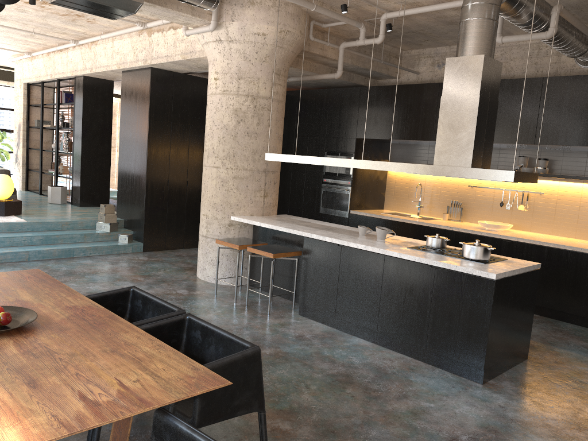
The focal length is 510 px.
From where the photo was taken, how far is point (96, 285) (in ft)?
20.7

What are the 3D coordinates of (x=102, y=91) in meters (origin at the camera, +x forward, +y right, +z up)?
(10.16, -3.82, 2.58)

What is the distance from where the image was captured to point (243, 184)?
6661 millimetres

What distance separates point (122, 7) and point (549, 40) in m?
4.66

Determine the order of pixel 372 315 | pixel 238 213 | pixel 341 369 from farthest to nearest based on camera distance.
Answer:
pixel 238 213
pixel 372 315
pixel 341 369

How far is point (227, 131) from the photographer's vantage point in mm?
6605

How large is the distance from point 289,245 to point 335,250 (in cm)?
108

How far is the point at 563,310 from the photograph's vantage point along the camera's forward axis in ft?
20.8

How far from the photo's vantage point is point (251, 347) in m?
2.72

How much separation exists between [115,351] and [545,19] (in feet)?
17.4

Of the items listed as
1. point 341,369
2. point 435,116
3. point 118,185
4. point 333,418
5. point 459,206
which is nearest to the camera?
point 333,418

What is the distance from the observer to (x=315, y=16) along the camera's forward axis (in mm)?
6822

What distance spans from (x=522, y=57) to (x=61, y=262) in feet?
24.3

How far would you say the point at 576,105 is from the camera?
243 inches

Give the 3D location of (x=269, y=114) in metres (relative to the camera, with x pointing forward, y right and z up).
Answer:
(6.68, -0.33, 1.39)

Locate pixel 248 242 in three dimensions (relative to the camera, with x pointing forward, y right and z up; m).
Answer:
(6.20, -0.55, -0.26)

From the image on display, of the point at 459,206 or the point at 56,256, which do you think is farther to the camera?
the point at 459,206

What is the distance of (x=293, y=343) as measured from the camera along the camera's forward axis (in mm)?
4873

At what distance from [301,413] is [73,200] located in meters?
8.40

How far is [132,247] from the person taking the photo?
836cm

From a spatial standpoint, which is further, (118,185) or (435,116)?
(118,185)

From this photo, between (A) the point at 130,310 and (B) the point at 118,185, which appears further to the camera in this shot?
(B) the point at 118,185

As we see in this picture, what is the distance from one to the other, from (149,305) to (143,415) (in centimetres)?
71
